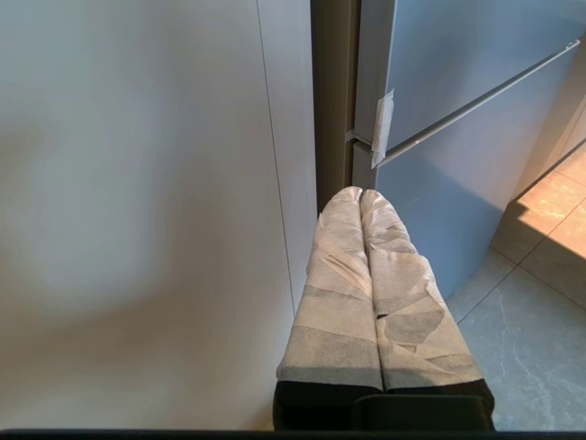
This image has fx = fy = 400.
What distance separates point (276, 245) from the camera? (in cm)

58.5 centimeters or so.

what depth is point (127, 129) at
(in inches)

It's 13.5 inches away.

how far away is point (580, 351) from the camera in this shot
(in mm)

1080 millimeters, roughly.

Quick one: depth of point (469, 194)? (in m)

Approximately 0.790 meters.

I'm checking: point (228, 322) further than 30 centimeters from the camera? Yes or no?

yes

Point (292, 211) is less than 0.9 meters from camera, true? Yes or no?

yes

